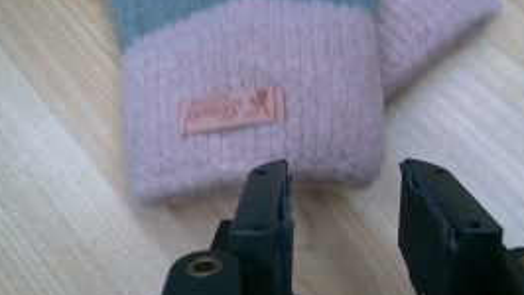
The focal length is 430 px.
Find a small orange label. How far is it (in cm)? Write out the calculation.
Position in the image: (231, 111)
Opposite edges: (181, 117), (285, 102)
Apparent size = sqrt((285 - 181)^2 + (117 - 102)^2) = 105 px
Real size: about 3.3 cm
Depth = focal length * real size / apparent size = 430 * 3.3 / 105 = 13.5 cm
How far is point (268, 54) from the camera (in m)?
0.13
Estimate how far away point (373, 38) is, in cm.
13.8
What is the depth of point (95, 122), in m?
0.15
